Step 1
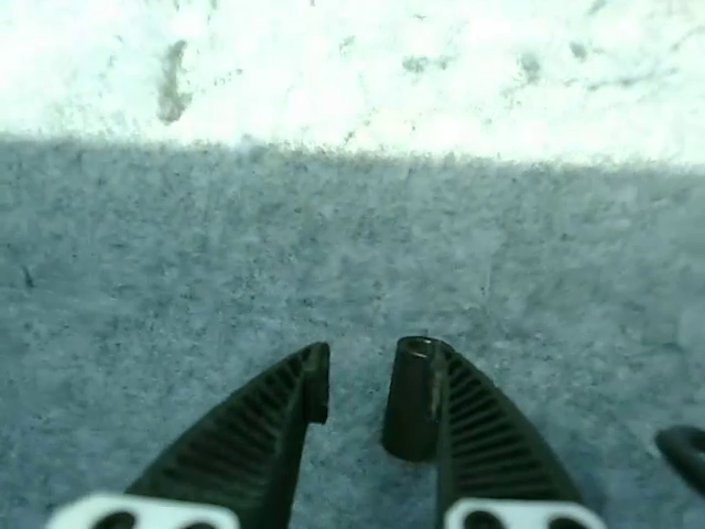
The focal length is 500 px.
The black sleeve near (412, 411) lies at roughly 0.149 m from the camera.
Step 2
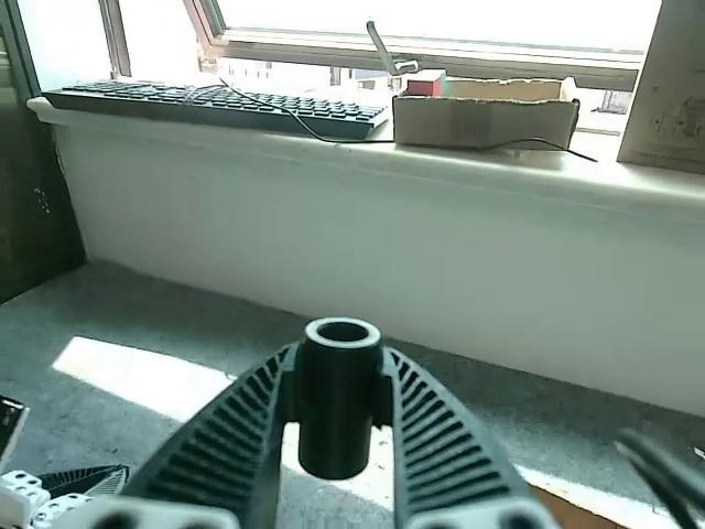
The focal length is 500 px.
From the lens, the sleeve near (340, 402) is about 0.109 m away.
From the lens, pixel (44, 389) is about 0.555 m away.
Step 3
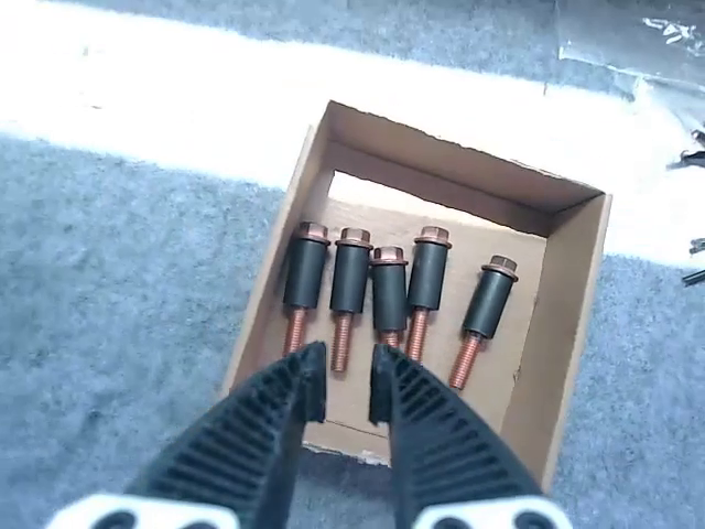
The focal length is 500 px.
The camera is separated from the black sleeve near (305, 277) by 0.252 m.
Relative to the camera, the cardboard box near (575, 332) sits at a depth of 0.235 m.
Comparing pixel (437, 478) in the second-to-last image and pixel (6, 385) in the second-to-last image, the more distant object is pixel (6, 385) in the second-to-last image.
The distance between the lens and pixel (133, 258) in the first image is 0.185 m.
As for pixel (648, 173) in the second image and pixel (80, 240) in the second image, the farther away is pixel (80, 240) in the second image.
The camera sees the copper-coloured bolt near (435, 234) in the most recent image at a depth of 0.263 m.
